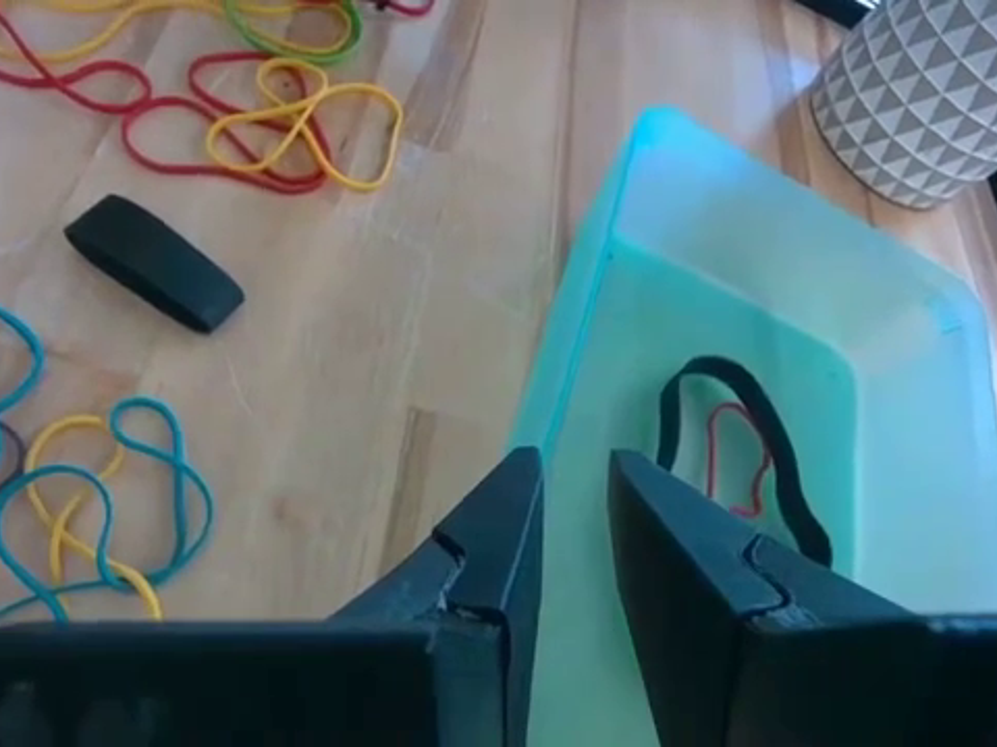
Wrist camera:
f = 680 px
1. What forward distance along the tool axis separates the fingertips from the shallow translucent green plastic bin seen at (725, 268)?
0.24 meters
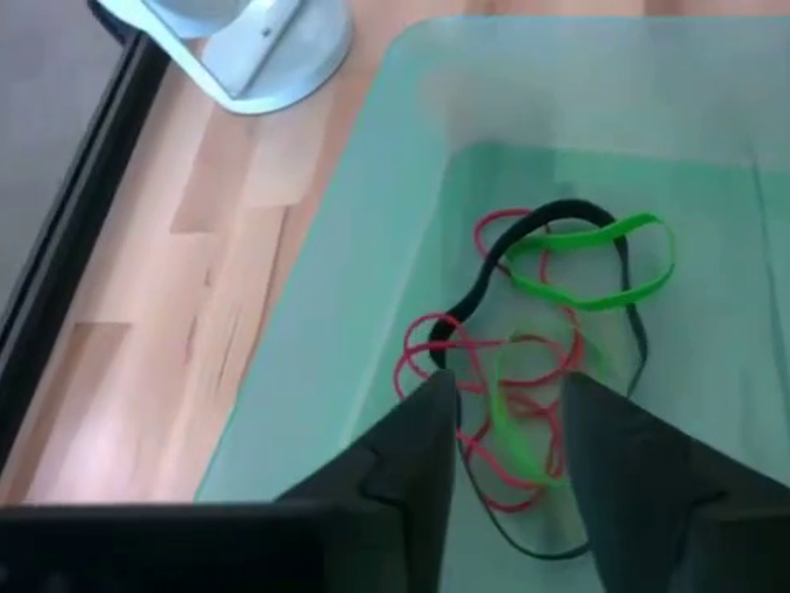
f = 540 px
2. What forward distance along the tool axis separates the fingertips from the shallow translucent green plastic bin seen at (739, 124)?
0.13 meters
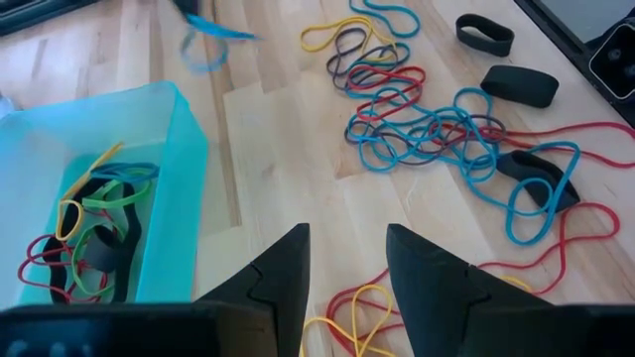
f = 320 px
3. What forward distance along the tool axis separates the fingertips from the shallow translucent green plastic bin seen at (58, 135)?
0.22 meters
